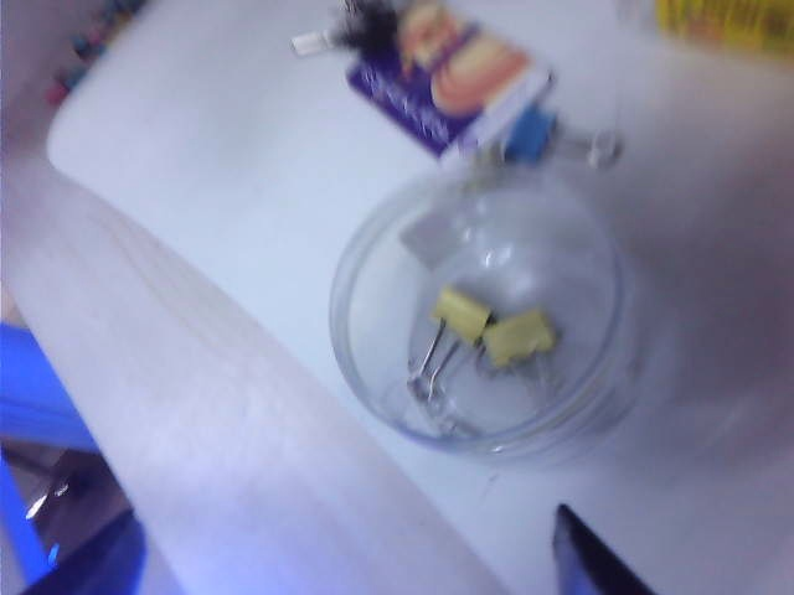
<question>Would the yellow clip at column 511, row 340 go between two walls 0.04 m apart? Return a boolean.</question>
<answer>True</answer>
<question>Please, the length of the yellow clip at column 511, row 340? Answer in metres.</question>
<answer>My estimate is 0.03 m.</answer>
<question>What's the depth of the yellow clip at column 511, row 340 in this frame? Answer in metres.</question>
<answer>The yellow clip at column 511, row 340 sits about 0.23 m away.</answer>
